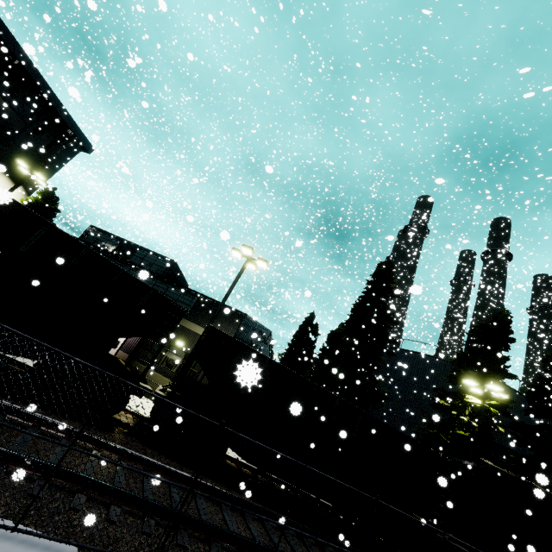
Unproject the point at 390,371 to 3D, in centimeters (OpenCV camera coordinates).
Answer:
(1117, 931, 2697)

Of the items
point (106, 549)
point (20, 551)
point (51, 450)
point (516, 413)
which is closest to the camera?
point (20, 551)

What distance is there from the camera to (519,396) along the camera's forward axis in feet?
78.7

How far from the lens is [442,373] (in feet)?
81.3

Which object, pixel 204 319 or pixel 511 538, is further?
pixel 204 319

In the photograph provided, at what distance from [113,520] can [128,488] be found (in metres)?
1.44

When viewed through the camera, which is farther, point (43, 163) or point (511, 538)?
point (43, 163)

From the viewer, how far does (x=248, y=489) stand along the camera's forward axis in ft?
33.0

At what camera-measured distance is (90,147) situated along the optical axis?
26078 mm

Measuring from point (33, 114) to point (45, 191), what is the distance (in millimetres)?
6412

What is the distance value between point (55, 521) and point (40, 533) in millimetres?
184

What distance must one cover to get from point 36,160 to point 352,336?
102ft

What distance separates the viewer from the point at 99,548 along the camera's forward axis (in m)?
3.94

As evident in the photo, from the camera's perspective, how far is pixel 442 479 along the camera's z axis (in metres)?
3.39

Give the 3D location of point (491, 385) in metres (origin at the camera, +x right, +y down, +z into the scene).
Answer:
(13.11, 6.70, 16.81)

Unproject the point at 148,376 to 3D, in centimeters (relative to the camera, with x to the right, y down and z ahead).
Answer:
(-855, 675, 1855)

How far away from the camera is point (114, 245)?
90.8 feet

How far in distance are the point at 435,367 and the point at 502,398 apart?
7.83 m

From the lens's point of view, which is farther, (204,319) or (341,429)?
(204,319)

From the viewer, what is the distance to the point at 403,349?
2739cm

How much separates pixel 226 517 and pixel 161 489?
5.76ft

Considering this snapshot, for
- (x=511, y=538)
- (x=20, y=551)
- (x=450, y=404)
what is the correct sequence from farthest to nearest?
(x=450, y=404) > (x=511, y=538) > (x=20, y=551)

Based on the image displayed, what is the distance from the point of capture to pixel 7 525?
3.55 metres
